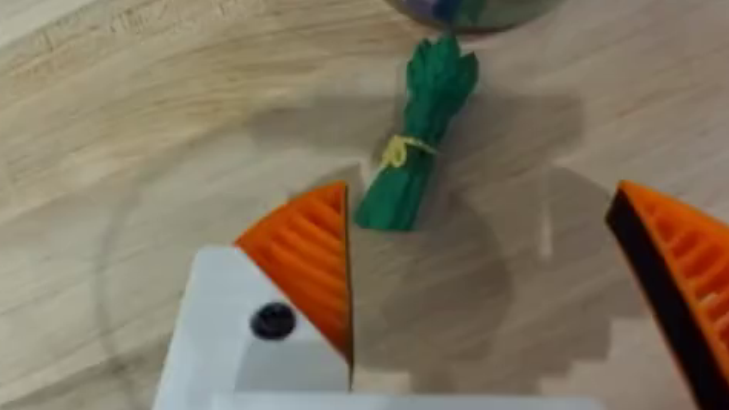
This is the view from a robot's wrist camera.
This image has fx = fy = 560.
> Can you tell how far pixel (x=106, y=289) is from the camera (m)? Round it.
0.30
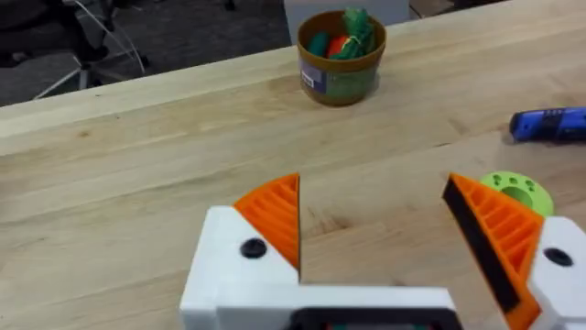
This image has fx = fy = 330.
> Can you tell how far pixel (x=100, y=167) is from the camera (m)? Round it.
0.52
